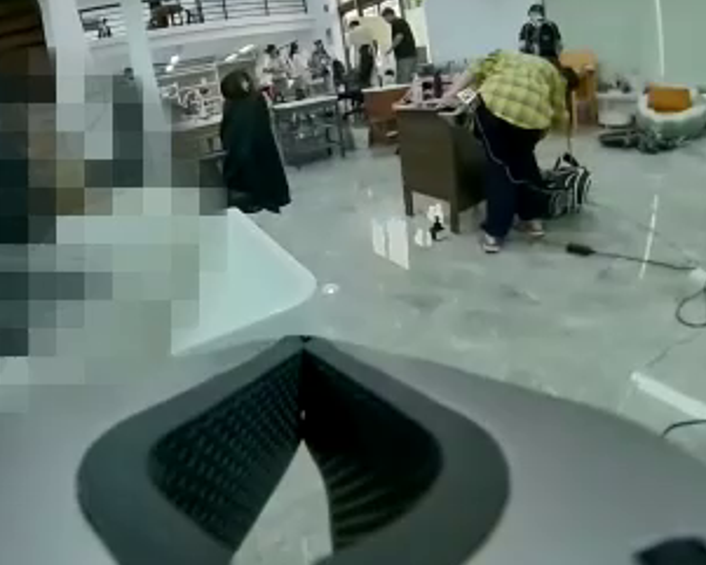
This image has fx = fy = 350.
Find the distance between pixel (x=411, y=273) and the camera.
About 71.3 in.
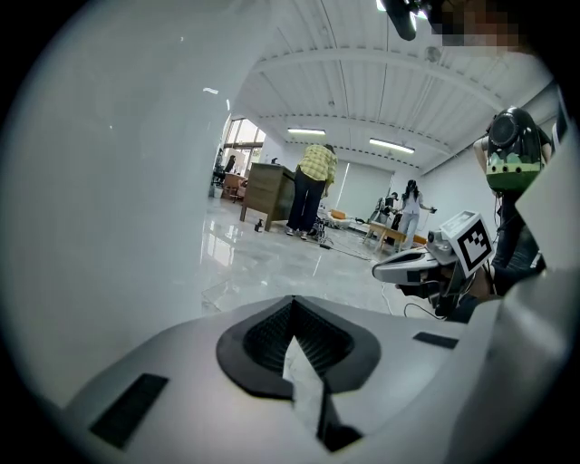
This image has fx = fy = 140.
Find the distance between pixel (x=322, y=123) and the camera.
About 118.6 in.
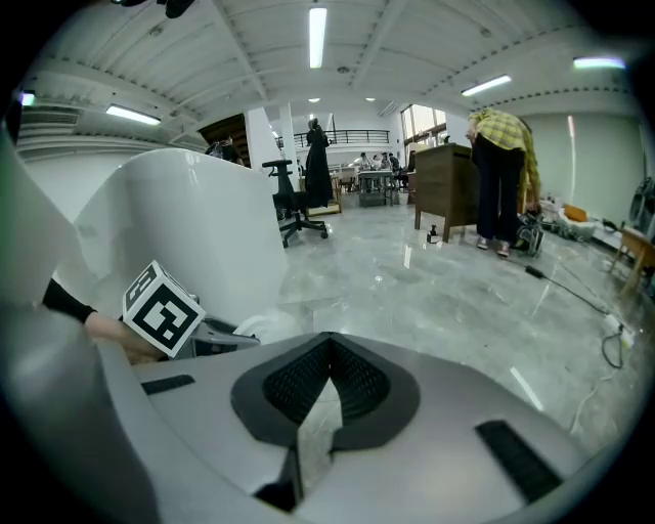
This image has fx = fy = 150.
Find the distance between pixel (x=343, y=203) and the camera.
About 138.3 in.
